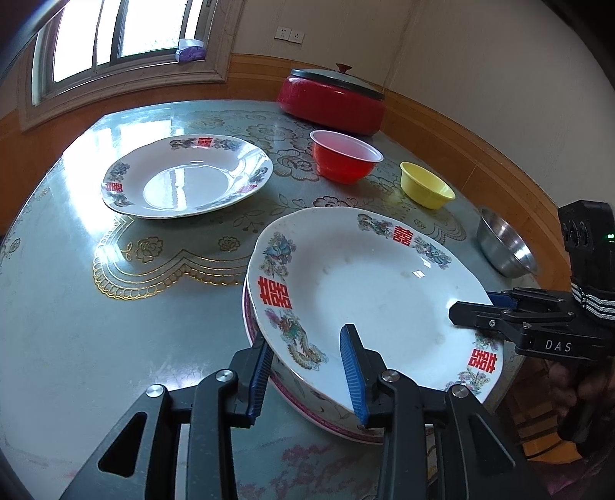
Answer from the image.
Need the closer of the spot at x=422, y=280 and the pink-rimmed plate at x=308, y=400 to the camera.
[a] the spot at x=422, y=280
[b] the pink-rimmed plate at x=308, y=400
b
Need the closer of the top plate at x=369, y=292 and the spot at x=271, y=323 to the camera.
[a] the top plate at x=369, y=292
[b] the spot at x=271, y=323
b
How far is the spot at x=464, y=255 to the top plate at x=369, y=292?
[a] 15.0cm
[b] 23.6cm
b
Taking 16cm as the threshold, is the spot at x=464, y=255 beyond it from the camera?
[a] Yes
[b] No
a
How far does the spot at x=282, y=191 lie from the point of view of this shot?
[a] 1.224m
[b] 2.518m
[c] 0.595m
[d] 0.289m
d
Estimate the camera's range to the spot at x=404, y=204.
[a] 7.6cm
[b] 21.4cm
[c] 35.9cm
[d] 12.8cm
c
